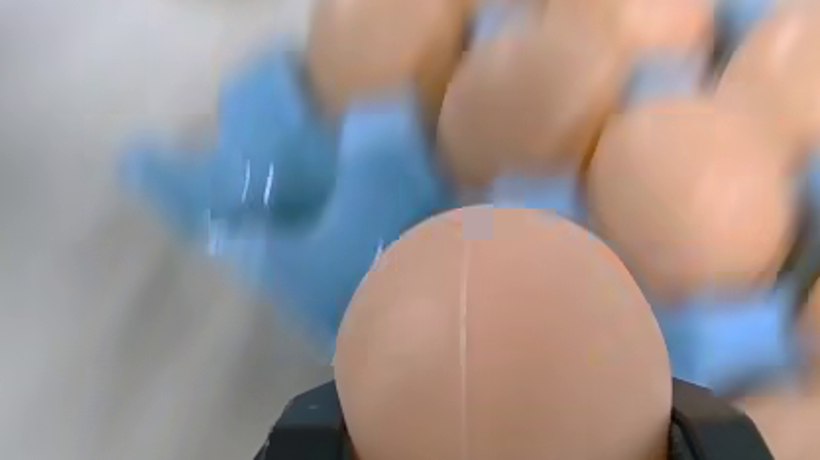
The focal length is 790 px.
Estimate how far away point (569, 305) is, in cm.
7.4
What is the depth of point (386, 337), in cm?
7.4
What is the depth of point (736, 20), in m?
0.191
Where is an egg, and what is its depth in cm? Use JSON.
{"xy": [504, 423], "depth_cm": 7.1}
